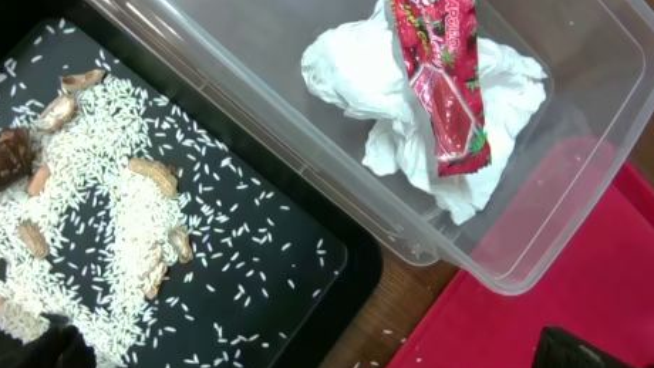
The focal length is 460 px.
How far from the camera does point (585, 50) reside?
12.31 inches

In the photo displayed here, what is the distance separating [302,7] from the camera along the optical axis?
1.045 feet

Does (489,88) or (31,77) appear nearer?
(31,77)

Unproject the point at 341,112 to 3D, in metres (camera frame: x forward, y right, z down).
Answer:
(0.322, 0.010, -0.049)

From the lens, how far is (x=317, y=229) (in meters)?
0.32

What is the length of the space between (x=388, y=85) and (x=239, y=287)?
0.531ft

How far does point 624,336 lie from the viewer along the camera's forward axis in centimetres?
38.5

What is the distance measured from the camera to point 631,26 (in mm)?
276

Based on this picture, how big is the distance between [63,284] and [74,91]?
0.388 feet

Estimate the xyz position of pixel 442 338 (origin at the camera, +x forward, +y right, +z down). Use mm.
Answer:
(341, 85, 114)

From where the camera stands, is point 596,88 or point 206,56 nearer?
point 206,56

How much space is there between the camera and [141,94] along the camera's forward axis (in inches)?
11.36

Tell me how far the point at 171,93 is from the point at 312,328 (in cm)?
18.1

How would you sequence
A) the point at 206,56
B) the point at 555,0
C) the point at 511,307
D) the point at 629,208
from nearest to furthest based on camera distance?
the point at 206,56 → the point at 555,0 → the point at 511,307 → the point at 629,208

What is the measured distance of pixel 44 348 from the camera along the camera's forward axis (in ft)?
0.26

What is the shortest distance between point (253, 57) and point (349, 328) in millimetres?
198

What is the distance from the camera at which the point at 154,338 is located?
0.29 m

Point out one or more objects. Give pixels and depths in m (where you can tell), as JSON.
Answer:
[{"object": "black tray", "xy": [334, 257], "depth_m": 0.321}, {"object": "clear tub", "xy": [597, 29]}, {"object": "napkin", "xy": [384, 93], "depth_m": 0.287}]
